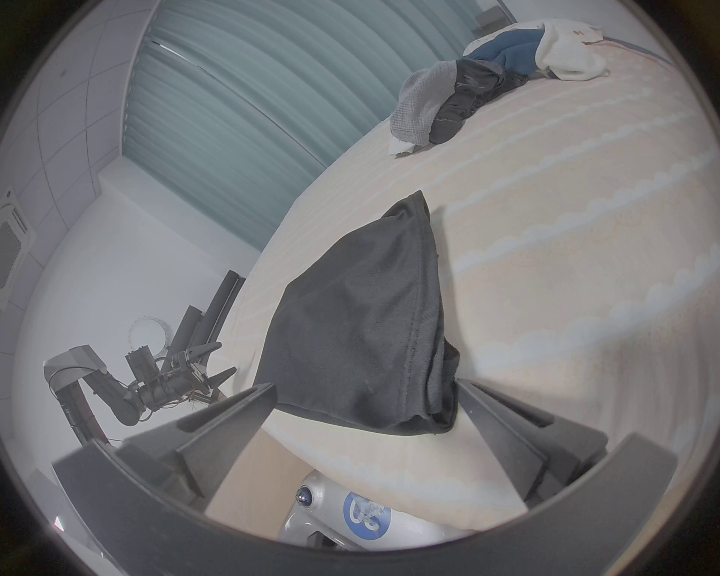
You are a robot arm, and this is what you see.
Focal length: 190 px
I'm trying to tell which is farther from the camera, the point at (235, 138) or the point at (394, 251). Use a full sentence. Checking the point at (235, 138) against the point at (394, 251), the farther from the camera turns out to be the point at (235, 138).
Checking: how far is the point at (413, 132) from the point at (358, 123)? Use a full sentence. The straight-line distance between the point at (413, 132) and the point at (358, 123) is 131cm.
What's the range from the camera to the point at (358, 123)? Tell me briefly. The point at (358, 123) sits 117cm from the camera.
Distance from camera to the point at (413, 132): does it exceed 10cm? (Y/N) Y.
